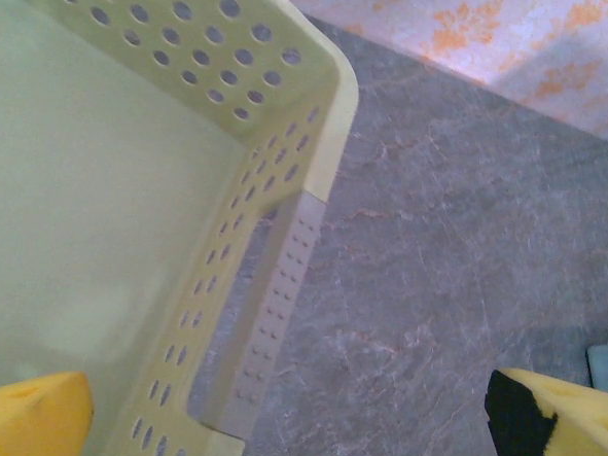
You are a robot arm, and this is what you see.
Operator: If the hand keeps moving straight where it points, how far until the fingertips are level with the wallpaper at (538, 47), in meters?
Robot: 0.294 m
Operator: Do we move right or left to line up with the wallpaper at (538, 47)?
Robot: right
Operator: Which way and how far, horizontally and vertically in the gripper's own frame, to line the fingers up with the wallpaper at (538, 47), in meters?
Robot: right by 0.203 m, then up by 0.070 m
